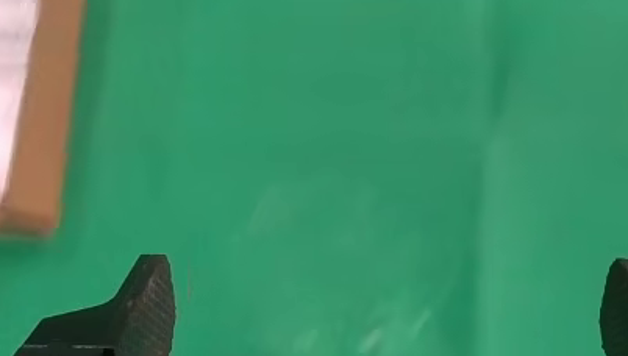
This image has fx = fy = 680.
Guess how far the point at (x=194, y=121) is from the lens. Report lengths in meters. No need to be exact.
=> I'd estimate 0.39 meters.
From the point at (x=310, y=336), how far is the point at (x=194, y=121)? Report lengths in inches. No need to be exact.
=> Somewhere around 5 inches.
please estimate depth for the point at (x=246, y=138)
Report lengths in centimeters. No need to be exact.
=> Its depth is about 38 centimeters.
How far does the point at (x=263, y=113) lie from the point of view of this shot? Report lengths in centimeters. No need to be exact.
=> About 38 centimeters.
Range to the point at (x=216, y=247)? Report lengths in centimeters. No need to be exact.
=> 37 centimeters.
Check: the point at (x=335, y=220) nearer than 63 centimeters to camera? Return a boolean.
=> True
